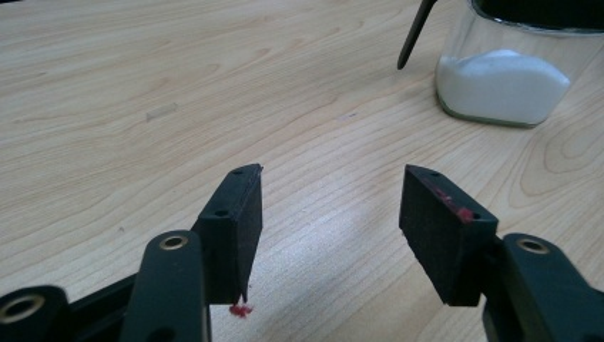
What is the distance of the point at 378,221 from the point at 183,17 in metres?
0.294

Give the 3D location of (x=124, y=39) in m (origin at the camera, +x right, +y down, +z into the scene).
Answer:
(-0.163, -0.121, 0.281)

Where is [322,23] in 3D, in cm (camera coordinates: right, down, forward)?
(2.1, -15.4, 32.2)

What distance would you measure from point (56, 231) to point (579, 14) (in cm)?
27.9

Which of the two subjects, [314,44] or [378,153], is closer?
[378,153]

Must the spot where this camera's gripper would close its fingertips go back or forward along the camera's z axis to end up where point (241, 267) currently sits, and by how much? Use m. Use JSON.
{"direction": "back", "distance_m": 0.038}

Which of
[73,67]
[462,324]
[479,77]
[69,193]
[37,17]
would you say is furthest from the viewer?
[37,17]

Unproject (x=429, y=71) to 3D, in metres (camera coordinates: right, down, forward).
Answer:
(0.107, -0.084, 0.260)

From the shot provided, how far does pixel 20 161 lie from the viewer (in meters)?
0.175

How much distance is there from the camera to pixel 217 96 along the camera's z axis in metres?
0.225

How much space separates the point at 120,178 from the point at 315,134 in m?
0.116

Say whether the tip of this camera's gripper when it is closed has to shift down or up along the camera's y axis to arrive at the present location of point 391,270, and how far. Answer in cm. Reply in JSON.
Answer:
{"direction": "down", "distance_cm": 3.7}

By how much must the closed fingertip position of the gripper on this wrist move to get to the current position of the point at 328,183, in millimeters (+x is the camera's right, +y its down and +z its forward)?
(5, -1, 58)

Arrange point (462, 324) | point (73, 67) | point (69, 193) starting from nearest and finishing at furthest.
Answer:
point (462, 324) → point (69, 193) → point (73, 67)

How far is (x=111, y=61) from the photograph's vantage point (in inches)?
9.93

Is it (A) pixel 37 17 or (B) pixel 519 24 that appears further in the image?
(A) pixel 37 17

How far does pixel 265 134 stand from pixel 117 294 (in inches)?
5.67

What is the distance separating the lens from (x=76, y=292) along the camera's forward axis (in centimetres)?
12.5

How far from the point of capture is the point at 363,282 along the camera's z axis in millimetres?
134

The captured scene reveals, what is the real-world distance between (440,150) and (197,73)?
0.189 m

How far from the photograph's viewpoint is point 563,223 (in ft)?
0.521

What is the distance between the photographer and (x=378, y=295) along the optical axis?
5.12 inches

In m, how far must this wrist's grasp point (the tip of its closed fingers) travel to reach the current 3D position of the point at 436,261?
0.045

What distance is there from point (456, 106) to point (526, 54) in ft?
0.154

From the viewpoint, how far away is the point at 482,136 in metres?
0.204

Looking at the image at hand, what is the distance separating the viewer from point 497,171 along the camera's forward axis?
0.182 metres

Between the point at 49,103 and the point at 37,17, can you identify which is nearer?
the point at 49,103
